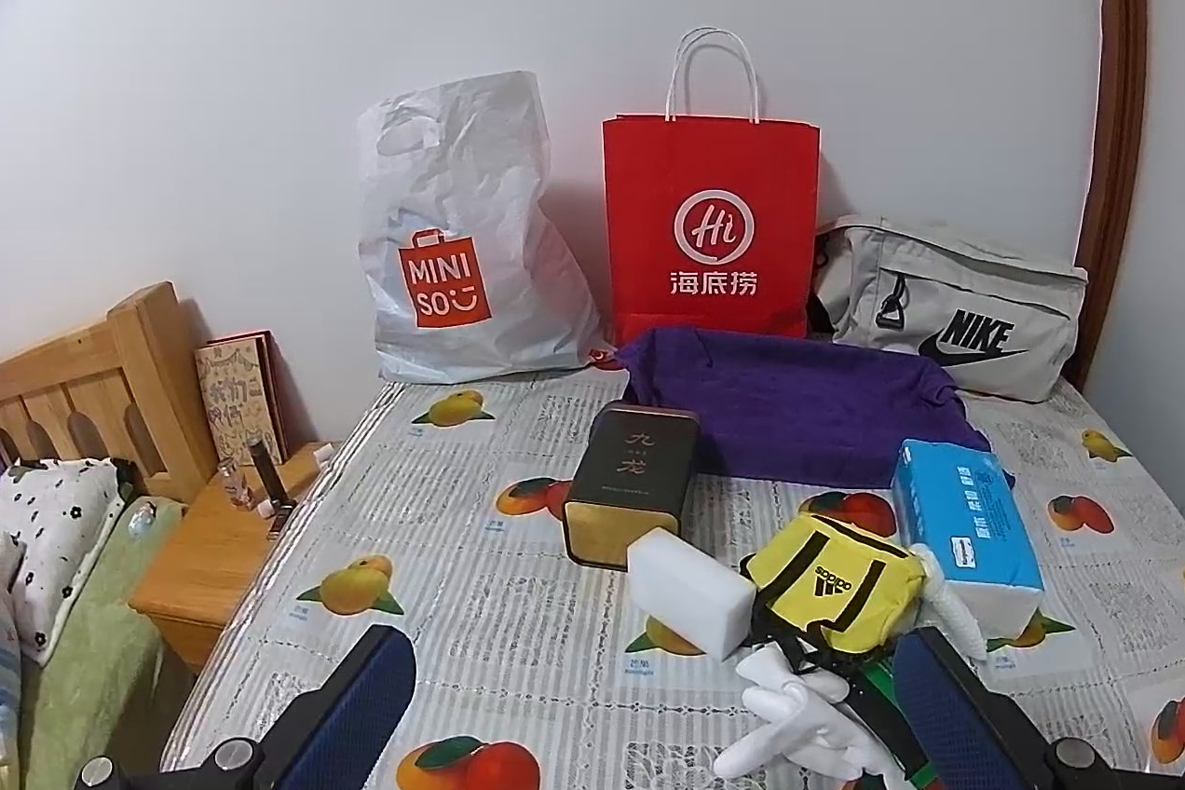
<question>Checking: how far is the blue tissue pack from my camera right now in mm?</question>
<answer>377</answer>
<question>Of the two, the white sponge block and the red paper bag located at column 709, row 200, which is closest to the camera?</question>
<answer>white sponge block</answer>
<question>Can you estimate how long the white sponge block is in mm?</question>
<answer>89</answer>
<question>What's the depth of the white plastic bag located at column 476, row 284 in this frame in mm?</question>
<answer>521</answer>
